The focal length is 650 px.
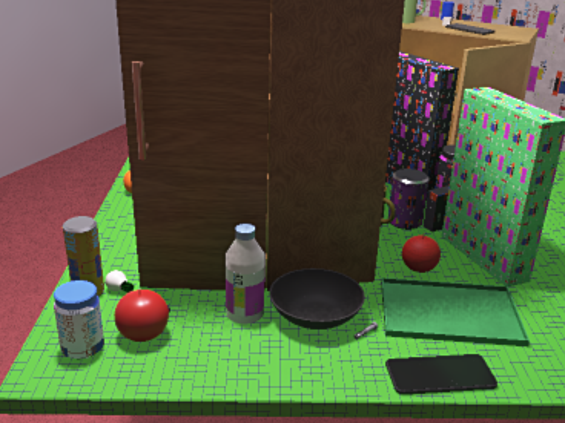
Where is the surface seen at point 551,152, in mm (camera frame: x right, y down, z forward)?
(442, -97, 1062)

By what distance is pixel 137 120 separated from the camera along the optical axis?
0.959 m

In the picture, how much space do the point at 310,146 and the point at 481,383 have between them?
436 millimetres

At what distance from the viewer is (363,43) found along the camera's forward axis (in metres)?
0.971

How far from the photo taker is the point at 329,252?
1121mm

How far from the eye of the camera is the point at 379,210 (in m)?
1.105

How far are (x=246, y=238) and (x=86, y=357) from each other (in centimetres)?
29.1

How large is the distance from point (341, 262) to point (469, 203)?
11.31 inches

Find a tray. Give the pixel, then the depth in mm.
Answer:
(452, 311), 1084 mm

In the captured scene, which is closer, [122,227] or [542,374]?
[542,374]

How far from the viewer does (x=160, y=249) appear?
1.093 meters

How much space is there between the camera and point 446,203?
4.369 ft

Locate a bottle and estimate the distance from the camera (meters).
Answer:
[244, 278], 1.006 meters

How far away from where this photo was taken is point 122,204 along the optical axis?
1.424 metres

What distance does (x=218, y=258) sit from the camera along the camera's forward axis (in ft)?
3.600

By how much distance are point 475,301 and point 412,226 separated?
27.2cm

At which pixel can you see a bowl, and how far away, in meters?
(317, 298), 1.107 meters

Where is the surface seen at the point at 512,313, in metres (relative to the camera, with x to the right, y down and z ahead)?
(0.386, 0.172, 1.084)
